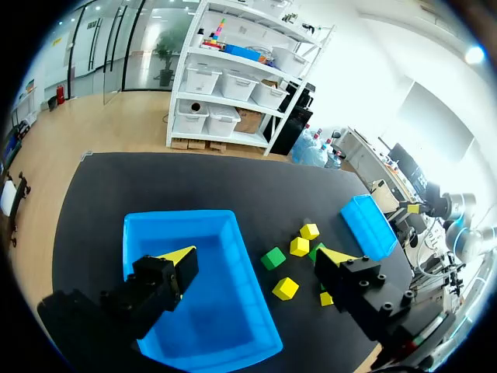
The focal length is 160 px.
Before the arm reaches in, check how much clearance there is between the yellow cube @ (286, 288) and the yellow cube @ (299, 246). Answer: Approx. 0.067 m.
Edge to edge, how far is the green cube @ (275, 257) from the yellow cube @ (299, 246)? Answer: Approx. 0.037 m.
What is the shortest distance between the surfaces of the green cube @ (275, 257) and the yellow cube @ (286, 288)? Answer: Approx. 0.025 m.
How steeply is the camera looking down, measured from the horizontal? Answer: Approx. 42°.
